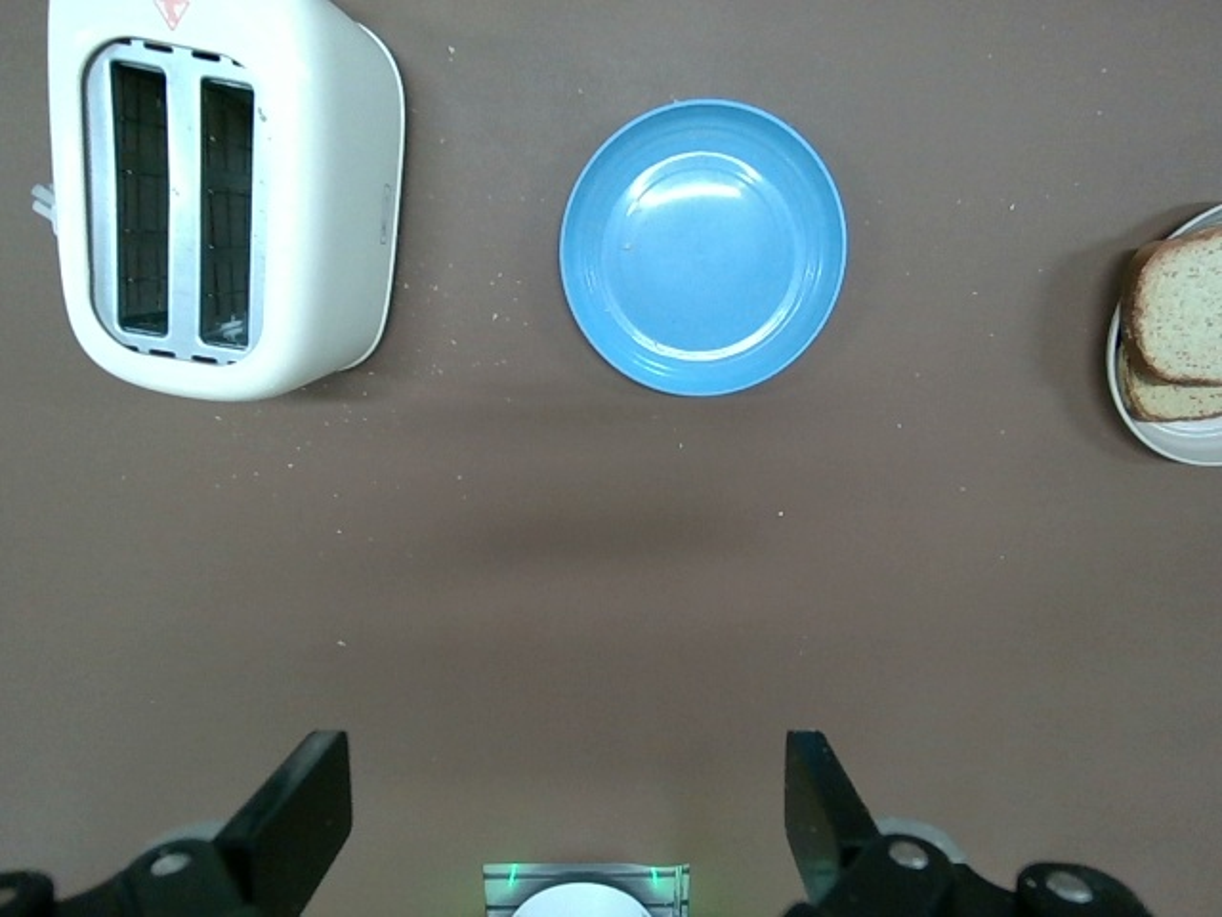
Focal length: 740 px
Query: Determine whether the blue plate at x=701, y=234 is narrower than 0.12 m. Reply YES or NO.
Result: NO
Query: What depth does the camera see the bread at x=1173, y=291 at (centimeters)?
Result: 50.2 cm
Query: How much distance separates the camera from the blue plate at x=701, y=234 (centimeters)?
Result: 52.5 cm
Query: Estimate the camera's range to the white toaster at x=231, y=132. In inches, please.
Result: 15.2 in
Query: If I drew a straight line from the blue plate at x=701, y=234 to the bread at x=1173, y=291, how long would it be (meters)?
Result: 0.325 m
